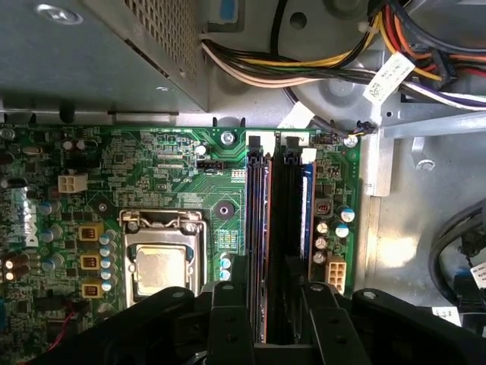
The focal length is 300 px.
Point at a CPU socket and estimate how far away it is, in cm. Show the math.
Pixel: (165, 245)
Endpoints: (125, 258), (206, 252)
Apparent size = sqrt((206 - 125)^2 + (258 - 252)^2) = 81 px
Physical size: about 5.0 cm
Distance from the camera = focal length * physical size / apparent size = 300 * 5.0 / 81 = 18.5 cm
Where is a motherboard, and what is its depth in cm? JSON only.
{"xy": [118, 213], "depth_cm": 18.4}
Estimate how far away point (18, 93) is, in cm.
12.8
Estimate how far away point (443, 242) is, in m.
0.189
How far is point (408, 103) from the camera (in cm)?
17.7
